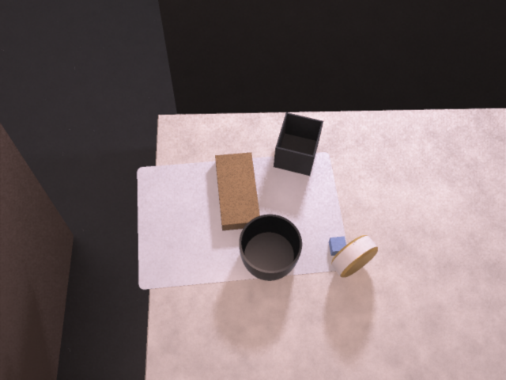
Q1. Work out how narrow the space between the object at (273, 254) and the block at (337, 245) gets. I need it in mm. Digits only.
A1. 62

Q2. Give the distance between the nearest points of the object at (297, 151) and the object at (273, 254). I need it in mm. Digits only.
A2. 132

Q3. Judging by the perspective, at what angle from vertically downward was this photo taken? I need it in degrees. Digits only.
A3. 28

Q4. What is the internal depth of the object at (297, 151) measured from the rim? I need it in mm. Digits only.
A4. 71

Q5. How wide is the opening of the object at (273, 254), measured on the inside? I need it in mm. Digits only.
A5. 105

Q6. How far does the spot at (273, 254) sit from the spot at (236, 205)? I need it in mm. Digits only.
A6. 118

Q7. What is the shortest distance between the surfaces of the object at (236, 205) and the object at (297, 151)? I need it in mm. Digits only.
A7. 42

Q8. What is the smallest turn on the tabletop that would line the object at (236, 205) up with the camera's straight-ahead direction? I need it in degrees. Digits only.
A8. 9

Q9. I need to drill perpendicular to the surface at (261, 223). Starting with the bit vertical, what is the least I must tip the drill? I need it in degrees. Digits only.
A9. 86

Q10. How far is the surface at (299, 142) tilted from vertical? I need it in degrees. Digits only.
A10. 89

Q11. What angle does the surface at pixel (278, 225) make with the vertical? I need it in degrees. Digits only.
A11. 5

